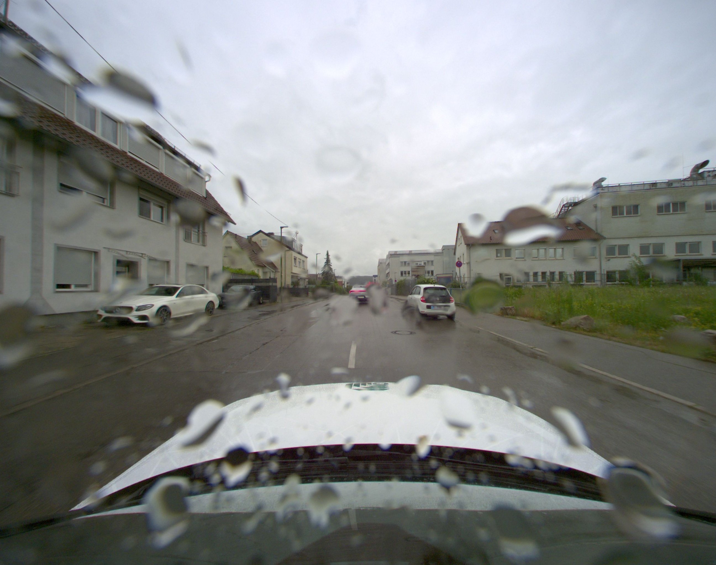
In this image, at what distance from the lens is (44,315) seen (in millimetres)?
8584

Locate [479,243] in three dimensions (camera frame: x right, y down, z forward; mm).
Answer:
(15845, -4976, 36403)

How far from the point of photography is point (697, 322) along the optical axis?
7.58 meters

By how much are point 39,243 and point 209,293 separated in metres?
5.42

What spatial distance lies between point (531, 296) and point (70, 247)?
21.4 m

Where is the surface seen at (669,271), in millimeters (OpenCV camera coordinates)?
(36464, -1117, 31919)

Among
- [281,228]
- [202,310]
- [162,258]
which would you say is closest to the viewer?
[202,310]

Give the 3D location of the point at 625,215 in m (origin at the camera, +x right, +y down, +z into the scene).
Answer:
(32.29, -8.02, 32.97)

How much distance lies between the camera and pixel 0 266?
7550 mm

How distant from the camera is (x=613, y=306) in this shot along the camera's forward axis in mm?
10600

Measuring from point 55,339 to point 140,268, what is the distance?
20.6 feet

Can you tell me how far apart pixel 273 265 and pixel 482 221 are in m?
32.1

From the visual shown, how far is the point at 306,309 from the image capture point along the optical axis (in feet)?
54.2

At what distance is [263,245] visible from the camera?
38.7 m

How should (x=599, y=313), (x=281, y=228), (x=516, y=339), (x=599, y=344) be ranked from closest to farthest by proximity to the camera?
(x=599, y=344) → (x=516, y=339) → (x=599, y=313) → (x=281, y=228)

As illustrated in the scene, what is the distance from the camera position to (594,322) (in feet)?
27.1

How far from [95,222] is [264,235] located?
28866 mm

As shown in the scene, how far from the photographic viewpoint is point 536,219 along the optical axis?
39.6 m

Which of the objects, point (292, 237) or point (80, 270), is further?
point (292, 237)

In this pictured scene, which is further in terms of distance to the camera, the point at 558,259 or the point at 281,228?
the point at 558,259

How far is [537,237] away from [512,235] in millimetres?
2921

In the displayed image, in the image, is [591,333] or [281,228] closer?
[591,333]

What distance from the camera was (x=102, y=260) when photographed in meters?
10.5
